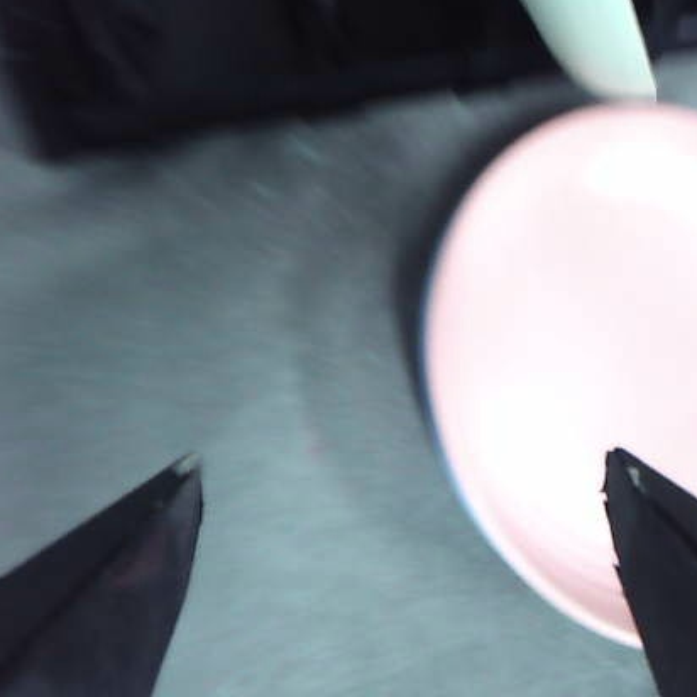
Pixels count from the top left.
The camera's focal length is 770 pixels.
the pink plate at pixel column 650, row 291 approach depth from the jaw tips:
199 millimeters
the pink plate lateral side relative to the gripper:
Right
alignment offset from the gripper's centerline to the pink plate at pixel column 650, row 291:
Right 102 millimeters; down 43 millimeters
